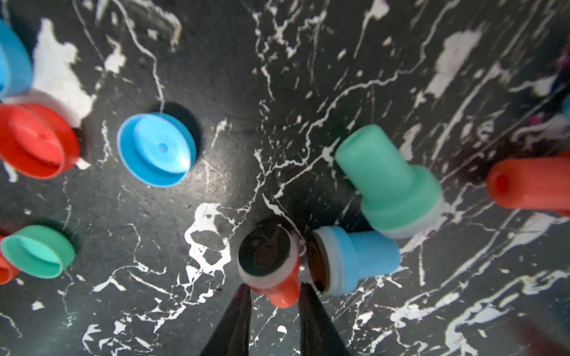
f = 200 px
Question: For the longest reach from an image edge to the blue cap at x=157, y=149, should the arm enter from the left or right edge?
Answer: right

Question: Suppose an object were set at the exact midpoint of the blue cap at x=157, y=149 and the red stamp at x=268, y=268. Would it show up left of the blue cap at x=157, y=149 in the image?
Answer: no

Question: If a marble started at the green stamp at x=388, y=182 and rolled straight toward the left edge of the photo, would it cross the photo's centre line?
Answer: yes

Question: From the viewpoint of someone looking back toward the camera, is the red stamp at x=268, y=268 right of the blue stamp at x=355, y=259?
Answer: yes

